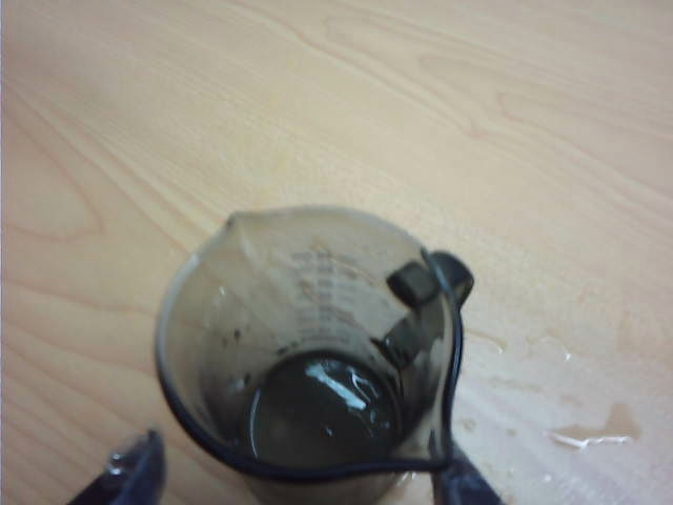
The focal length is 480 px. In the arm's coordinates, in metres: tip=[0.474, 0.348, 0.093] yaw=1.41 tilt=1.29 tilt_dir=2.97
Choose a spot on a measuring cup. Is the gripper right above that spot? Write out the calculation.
Measuring cup: pixel (313, 416)
Where the gripper would land: (306, 502)
Gap right in the image ≈ 0.000 m
Gap up in the image ≈ 0.022 m
Image right, in the arm's axes = (cos(yaw), sin(yaw)) = (cos(1.41), sin(1.41)) = (0.160, 0.987)
Image up, in the arm's axes = (-sin(yaw), cos(yaw)) = (-0.987, 0.160)
Move = gap right · image right + gap up · image up = 0.000 · (0.160, 0.987) + 0.022 · (-0.987, 0.160) = (-0.022, 0.004) m
Target = tip + move = (0.474, 0.348) + (-0.022, 0.004) = (0.452, 0.352) m
Distance to move = √((-0.022)² + 0.004²) = 0.022 m
Lined up (within 0.02 m)? 0.022 ≥ 0.02, so no
